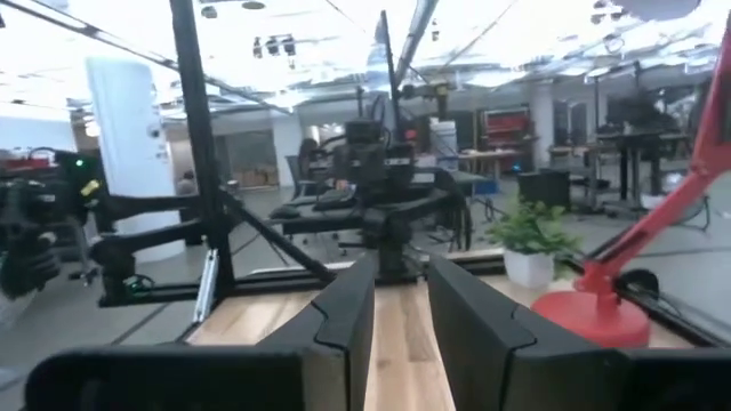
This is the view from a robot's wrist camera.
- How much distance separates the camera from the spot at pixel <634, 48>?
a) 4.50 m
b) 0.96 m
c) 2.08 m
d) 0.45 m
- a
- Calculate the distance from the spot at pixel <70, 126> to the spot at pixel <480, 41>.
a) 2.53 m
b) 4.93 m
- b
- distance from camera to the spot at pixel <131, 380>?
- 0.04 m.
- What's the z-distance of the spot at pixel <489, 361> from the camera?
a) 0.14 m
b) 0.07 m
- b
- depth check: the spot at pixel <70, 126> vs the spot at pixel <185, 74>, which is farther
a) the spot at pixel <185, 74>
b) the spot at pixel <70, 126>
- b
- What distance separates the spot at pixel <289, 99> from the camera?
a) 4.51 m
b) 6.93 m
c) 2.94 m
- a
